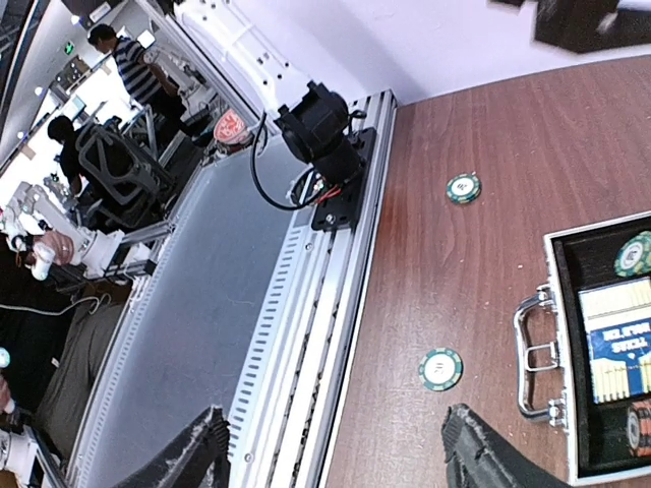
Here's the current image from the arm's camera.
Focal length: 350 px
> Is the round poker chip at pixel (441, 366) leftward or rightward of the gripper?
Right.
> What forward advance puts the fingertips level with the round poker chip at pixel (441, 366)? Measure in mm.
Approximately 151 mm.
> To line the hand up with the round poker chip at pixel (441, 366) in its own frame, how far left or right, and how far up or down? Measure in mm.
Right 96 mm / down 127 mm.
